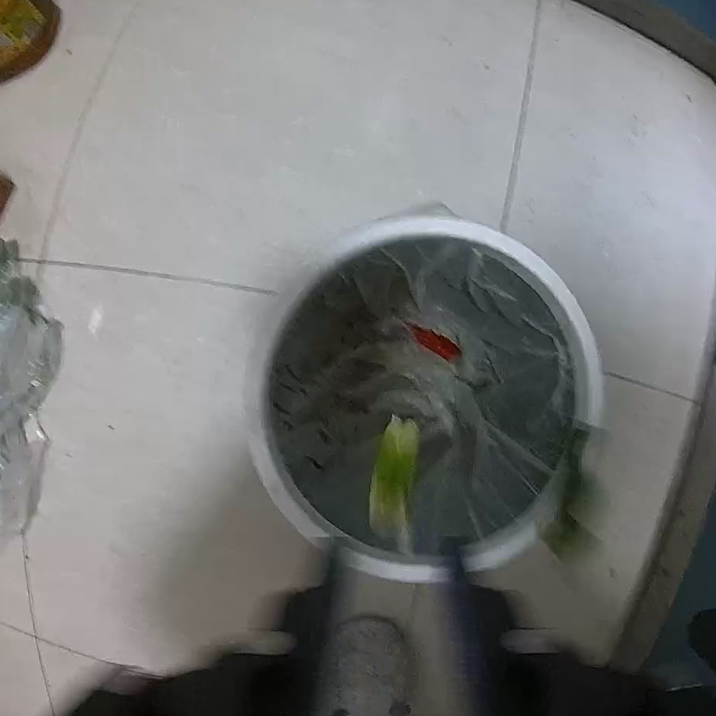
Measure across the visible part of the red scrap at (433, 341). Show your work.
Real size ~ 6.4 cm
Edge pixels: (406, 326), (460, 356)
Size in the image = sqrt((460 - 406)**2 + (356 - 326)**2) = 62 px
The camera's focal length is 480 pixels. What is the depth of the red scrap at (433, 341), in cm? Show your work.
Distance from the camera = focal length * real size / size in the image = 480 * 6.4 / 62 = 49.5 cm
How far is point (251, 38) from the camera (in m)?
0.45
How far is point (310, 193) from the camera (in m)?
0.50
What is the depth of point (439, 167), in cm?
51.1
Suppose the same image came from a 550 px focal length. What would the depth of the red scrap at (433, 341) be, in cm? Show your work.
Distance from the camera = focal length * real size / size in the image = 550 * 6.4 / 62 = 56.8 cm
